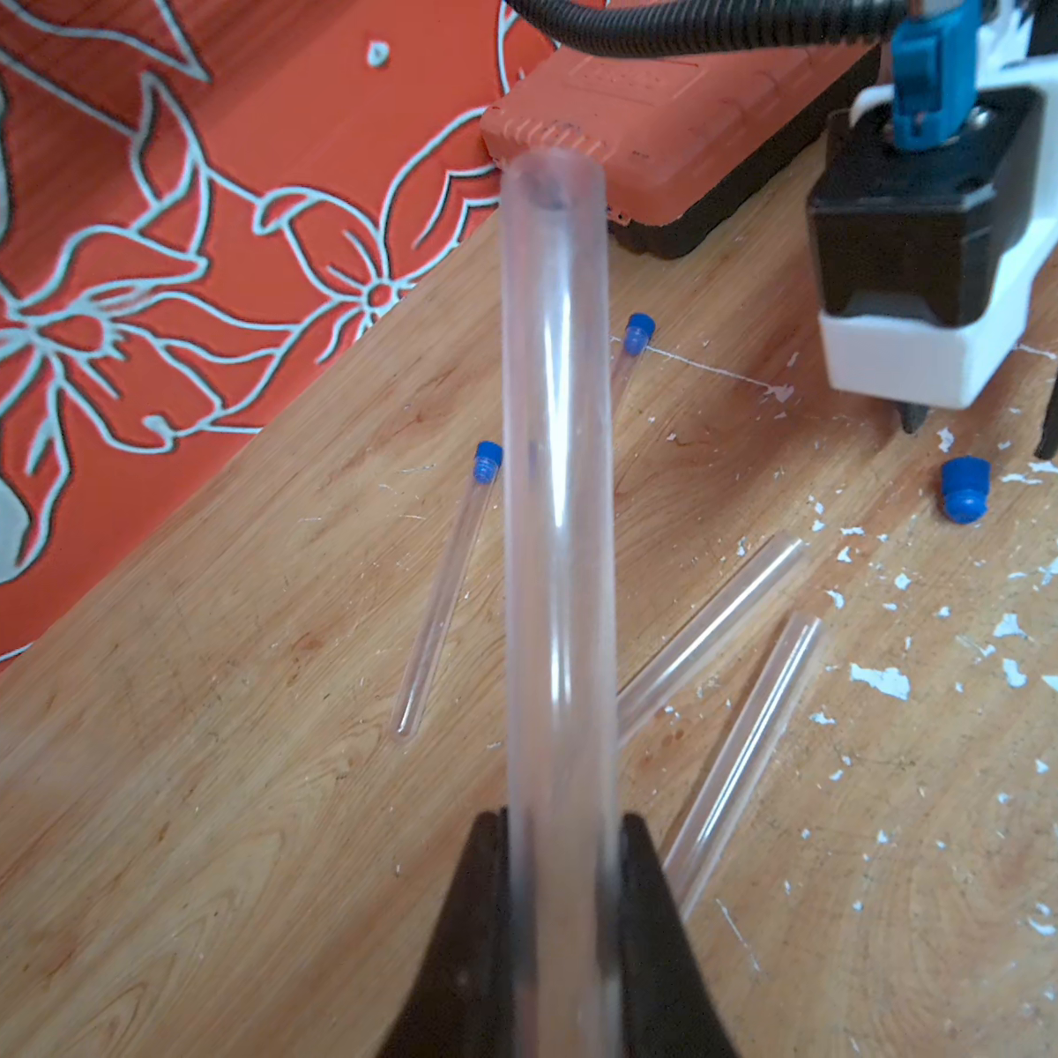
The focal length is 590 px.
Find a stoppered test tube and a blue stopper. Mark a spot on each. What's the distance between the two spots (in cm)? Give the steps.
Stoppered test tube: pixel (450, 578), depth: about 32.8 cm
Blue stopper: pixel (962, 472), depth: about 22.6 cm
Offset in the image plane: about 22.1 cm
Depth offset = 32.8 - 22.6 = 10.2 cm
Total distance = sqrt(offset in the image plane^2 + depth offset^2) = sqrt(22.1^2 + 10.2^2) = 24.3 cm
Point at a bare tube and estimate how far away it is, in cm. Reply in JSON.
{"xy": [715, 813], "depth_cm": 21.2}
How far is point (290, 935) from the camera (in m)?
0.258
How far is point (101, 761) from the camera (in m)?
0.377
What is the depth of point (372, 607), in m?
0.342
